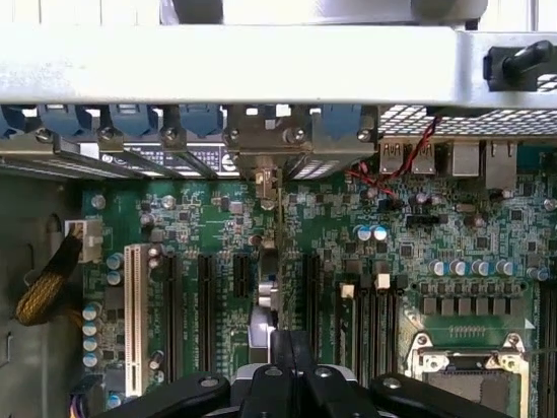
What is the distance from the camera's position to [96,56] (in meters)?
0.08

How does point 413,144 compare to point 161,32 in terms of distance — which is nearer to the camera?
point 161,32

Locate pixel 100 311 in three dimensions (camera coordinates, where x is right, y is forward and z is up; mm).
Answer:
(-105, 228, -61)

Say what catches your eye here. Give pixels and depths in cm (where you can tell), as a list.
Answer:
- green motherboard (190, 228): 23.4 cm
- gpu (275, 268)

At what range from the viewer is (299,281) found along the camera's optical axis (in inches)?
9.32

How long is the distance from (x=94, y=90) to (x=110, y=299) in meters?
0.17

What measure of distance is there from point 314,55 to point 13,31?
0.207ft

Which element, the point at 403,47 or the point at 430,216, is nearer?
the point at 403,47

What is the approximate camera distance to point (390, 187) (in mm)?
238

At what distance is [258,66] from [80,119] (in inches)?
2.42

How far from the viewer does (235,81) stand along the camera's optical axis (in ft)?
0.28

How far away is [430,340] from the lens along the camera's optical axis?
240mm

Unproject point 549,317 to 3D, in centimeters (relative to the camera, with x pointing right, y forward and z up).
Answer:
(16.2, 24.2, -6.5)

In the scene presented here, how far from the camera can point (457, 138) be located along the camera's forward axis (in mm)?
207

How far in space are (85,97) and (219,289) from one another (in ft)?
0.55

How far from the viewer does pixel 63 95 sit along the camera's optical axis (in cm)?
8.2

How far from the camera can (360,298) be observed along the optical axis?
0.23 metres
